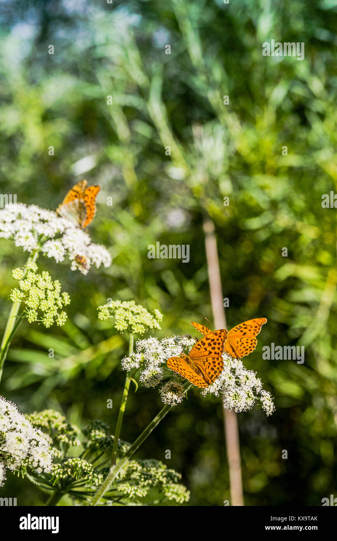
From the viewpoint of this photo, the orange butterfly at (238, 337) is 21.0 inches away.
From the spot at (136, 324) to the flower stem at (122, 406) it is 3.2 inches.
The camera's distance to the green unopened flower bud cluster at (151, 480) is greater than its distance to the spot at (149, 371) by 3.3 inches.
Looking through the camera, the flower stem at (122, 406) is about 22.2 inches away.
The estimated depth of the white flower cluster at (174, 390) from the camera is 20.6 inches.
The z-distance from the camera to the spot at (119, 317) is 23.5 inches.
